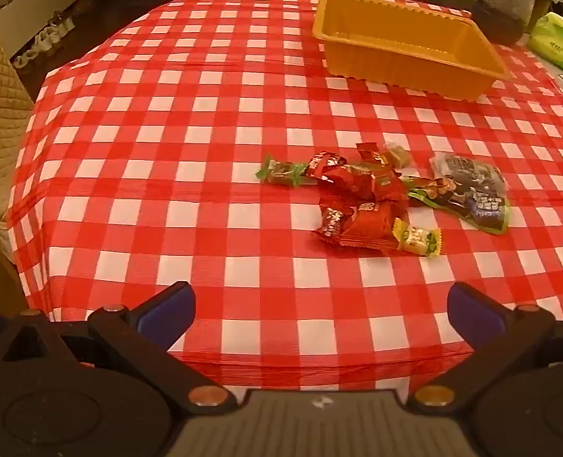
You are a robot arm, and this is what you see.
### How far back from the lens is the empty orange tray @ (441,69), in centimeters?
43.2 centimeters

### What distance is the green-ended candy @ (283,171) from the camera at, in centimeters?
36.0 centimeters

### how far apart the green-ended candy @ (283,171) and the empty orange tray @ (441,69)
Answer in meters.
0.260 meters

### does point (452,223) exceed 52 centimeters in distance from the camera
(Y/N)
N

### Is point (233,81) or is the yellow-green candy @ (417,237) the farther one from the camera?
Point (233,81)

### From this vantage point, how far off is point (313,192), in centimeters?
36.1 centimeters

